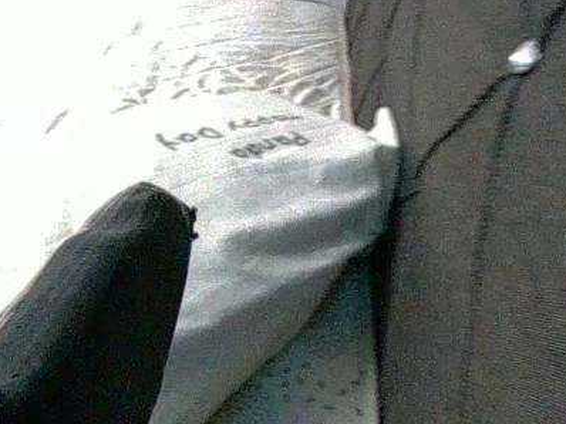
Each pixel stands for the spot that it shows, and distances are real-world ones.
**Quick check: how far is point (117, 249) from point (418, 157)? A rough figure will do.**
The actual distance between point (117, 249) and point (418, 157) is close to 0.44 m.

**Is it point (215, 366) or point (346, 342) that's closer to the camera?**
When point (215, 366) and point (346, 342) are compared by distance to the camera, the closer is point (215, 366).

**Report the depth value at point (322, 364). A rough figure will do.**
Point (322, 364) is at a depth of 0.52 m.

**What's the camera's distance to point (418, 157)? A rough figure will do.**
The depth of point (418, 157) is 0.49 m.

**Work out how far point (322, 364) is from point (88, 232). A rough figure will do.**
The distance separating point (322, 364) and point (88, 232) is roughly 0.46 m.

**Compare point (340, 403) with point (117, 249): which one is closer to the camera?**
Depth-wise, of point (340, 403) and point (117, 249), the nearer is point (117, 249).

